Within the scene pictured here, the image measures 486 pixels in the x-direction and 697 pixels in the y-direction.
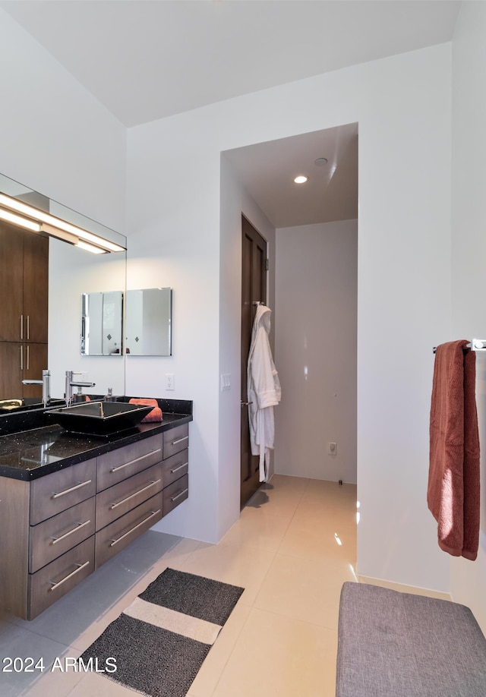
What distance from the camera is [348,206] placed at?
3.10 m

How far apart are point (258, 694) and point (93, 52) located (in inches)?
126

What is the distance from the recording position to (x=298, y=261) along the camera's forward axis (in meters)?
3.63

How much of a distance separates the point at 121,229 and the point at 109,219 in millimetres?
119

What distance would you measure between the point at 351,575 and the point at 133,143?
327cm

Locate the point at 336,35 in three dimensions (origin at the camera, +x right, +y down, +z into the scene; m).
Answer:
(0.50, -1.66, 1.82)

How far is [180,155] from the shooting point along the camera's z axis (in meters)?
2.43

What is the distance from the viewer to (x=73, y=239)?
2.23 m

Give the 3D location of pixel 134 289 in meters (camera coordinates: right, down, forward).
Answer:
(-0.81, -0.44, 2.57)

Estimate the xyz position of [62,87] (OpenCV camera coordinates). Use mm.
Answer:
(-1091, -1578, 2068)

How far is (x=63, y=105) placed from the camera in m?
2.08

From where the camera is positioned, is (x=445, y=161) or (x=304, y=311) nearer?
(x=445, y=161)

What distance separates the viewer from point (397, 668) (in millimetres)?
907

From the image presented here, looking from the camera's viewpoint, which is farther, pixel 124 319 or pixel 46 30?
pixel 124 319

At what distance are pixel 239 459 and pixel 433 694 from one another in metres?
1.94

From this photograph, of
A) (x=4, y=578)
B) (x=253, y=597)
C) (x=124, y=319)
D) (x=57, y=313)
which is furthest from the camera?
(x=124, y=319)

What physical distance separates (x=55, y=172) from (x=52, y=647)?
245 centimetres

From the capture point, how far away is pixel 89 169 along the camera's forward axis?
7.55ft

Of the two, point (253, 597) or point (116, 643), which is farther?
point (253, 597)

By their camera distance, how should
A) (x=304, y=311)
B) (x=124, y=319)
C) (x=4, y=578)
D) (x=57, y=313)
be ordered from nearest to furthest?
(x=4, y=578)
(x=57, y=313)
(x=124, y=319)
(x=304, y=311)

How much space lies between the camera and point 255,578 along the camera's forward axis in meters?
1.94

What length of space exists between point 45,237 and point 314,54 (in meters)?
1.88

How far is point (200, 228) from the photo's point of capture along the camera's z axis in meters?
2.34
